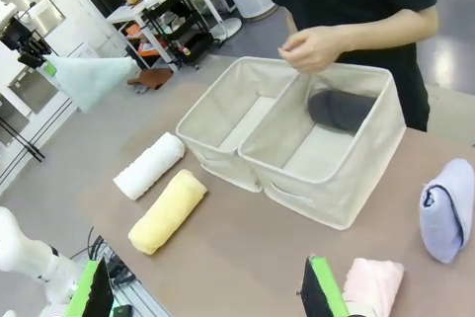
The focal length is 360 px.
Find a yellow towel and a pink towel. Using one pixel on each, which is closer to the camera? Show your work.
Yellow towel: pixel (184, 193), depth ~ 82.7 cm
Pink towel: pixel (372, 281), depth ~ 46.9 cm
Comparison: 46.9 < 82.7
Answer: pink towel
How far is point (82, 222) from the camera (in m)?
2.64
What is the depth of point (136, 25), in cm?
323.1
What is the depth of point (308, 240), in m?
0.65
